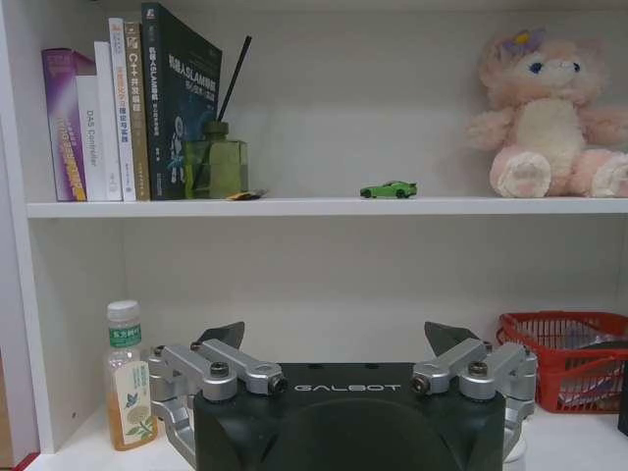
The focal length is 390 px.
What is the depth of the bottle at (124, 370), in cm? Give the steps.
True span ≈ 20.5 cm
Endpoints: (114, 302), (136, 446)
Span in pixels = √((136 − 114)² + (446 − 302)²) = 146 px
Distance from the camera = focal length × true span / span in pixels = 390 × 20.5 / 146 = 54.8 cm
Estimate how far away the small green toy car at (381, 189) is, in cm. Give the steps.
True span ≈ 7.9 cm
Endpoints: (361, 189), (416, 189)
Span in pixels = 416 − 361 = 55 px
Distance from the camera = focal length × true span / span in pixels = 390 × 7.9 / 55 = 56.0 cm
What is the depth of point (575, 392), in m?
0.598
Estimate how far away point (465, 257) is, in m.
0.739
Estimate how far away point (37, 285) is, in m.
0.499
